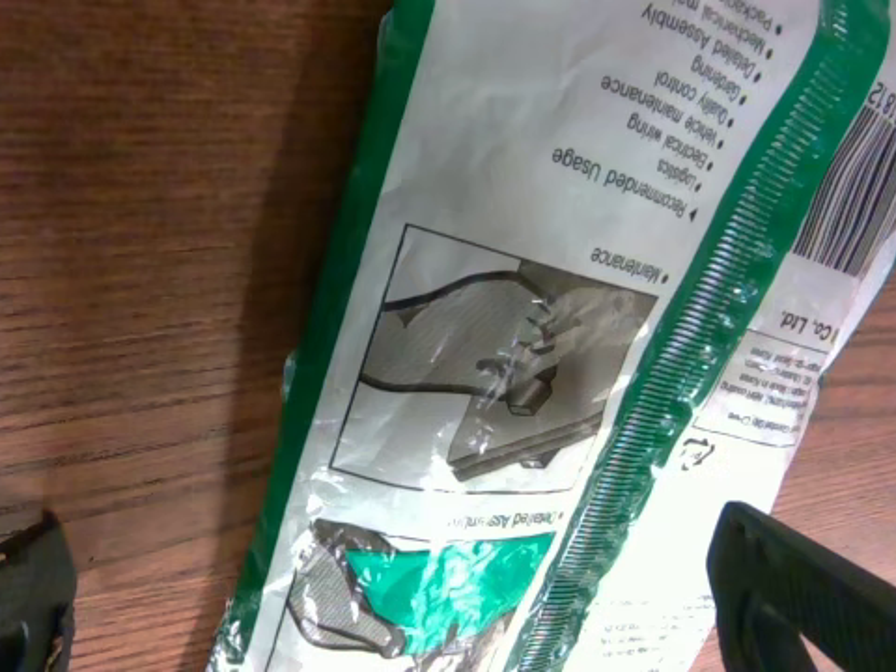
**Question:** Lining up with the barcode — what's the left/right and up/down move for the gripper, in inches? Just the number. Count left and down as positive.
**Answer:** -3.7, -1.8

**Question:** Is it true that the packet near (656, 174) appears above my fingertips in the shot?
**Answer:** yes

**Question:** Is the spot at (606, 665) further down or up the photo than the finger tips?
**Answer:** down

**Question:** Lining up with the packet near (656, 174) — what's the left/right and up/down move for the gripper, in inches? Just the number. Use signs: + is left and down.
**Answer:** -1.8, -2.1

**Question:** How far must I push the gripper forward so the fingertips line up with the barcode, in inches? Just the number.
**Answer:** 1.7

